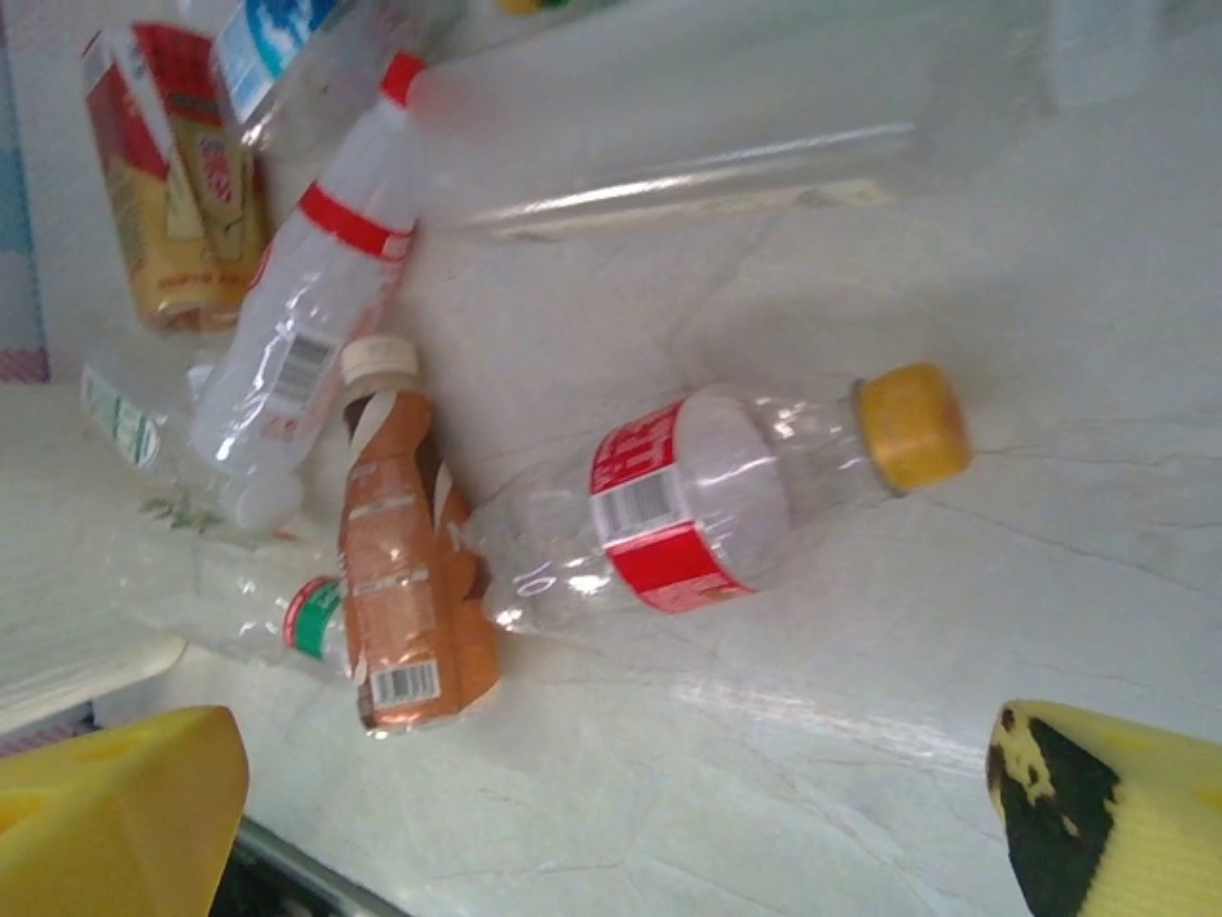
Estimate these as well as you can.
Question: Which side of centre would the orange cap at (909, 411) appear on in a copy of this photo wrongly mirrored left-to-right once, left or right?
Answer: left

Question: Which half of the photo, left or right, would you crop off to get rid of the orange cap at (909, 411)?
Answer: right

